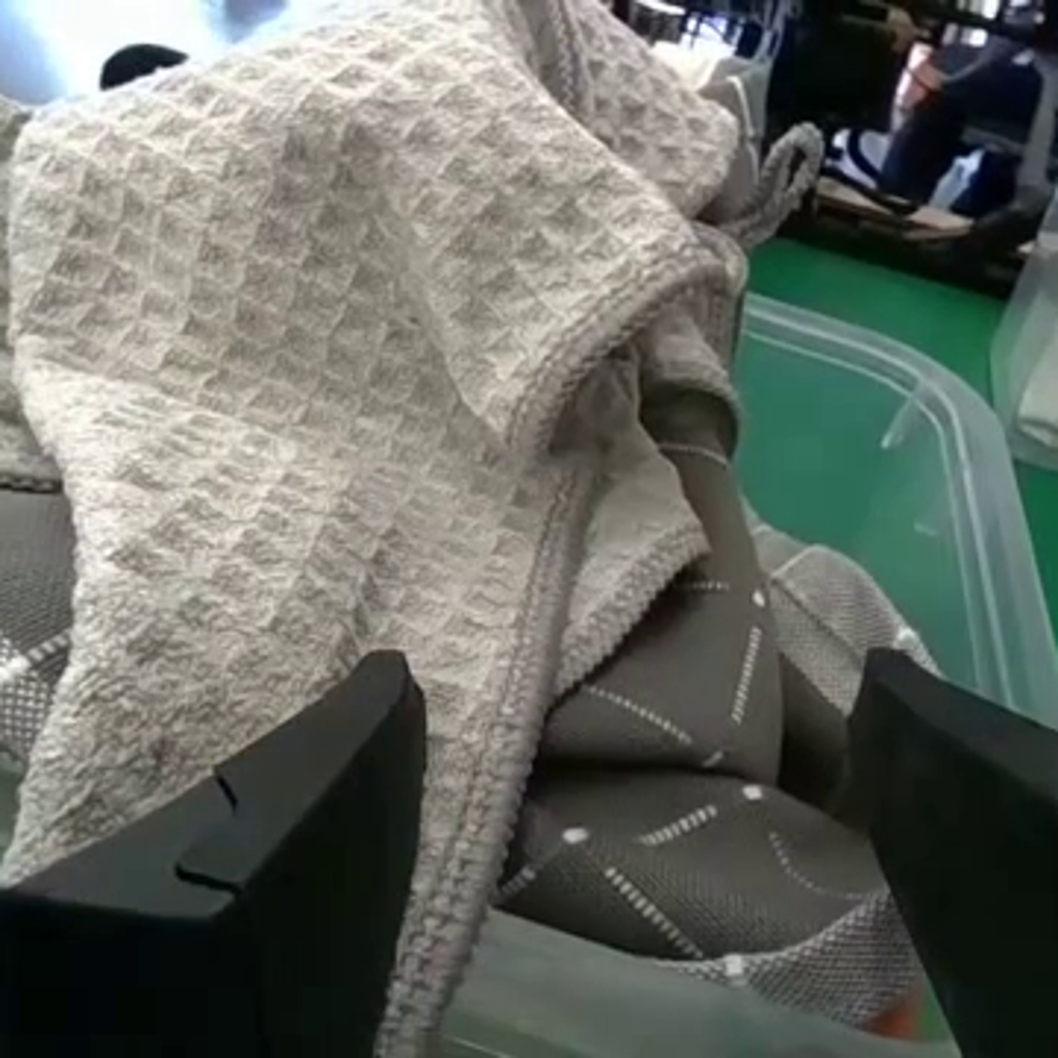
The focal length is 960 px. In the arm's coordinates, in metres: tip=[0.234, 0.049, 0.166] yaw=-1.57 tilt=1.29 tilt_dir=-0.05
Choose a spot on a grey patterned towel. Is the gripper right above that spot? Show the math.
Grey patterned towel: pixel (730, 794)
Going straight down, the gripper lands at: (589, 841)
Error right in the picture ≈ 0.023 m
Error up in the picture ≈ 0.015 m
Picture right, in the arm's axes = (cos(yaw), sin(yaw)) = (cos(-1.57), sin(-1.57)) = (0.001, -1.000)
Picture up, in the arm's axes = (-sin(yaw), cos(yaw)) = (1.000, 0.001)
Move = error right × picture right + error up × picture up = 0.023 × (0.001, -1.000) + 0.015 × (1.000, 0.001) = (0.015, -0.023) m
New position = tip + move = (0.234, 0.049) + (0.015, -0.023) = (0.249, 0.026) m
Length of the move = √(0.015² + (-0.023)²) = 0.027 m
Lined up (within 0.02 m)? 0.027 ≥ 0.02, so no
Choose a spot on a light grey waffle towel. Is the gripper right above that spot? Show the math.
Light grey waffle towel: pixel (274, 351)
Going straight down, the gripper lands at: (589, 841)
Error right in the picture ≈ -0.055 m
Error up in the picture ≈ 0.063 m
Picture right, in the arm's axes = (cos(yaw), sin(yaw)) = (cos(-1.57), sin(-1.57)) = (0.001, -1.000)
Picture up, in the arm's axes = (-sin(yaw), cos(yaw)) = (1.000, 0.001)
Move = error right × picture right + error up × picture up = -0.055 × (0.001, -1.000) + 0.063 × (1.000, 0.001) = (0.063, 0.055) m
New position = tip + move = (0.234, 0.049) + (0.063, 0.055) = (0.297, 0.104) m
Length of the move = √(0.063² + 0.055²) = 0.084 m
Lined up (within 0.02 m)? 0.084 ≥ 0.02, so no
